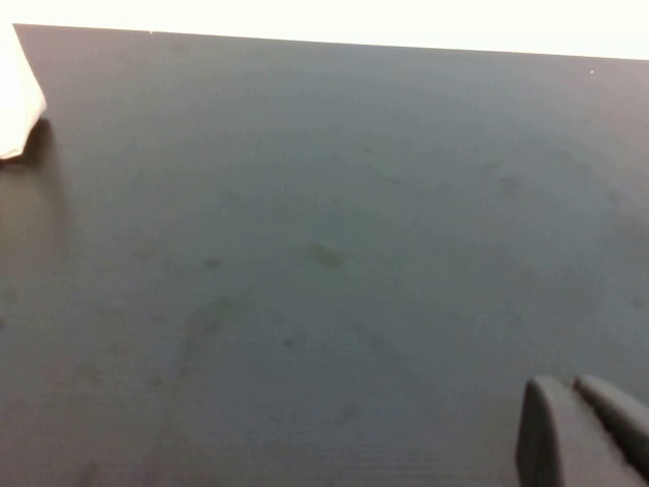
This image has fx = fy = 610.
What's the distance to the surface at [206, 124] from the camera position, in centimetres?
45.3
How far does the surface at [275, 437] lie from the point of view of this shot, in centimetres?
27.3
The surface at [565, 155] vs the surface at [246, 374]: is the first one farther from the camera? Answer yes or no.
yes
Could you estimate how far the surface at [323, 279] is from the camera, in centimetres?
34.7
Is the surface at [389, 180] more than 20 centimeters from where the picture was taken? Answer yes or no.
yes
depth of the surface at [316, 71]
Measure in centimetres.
52.9
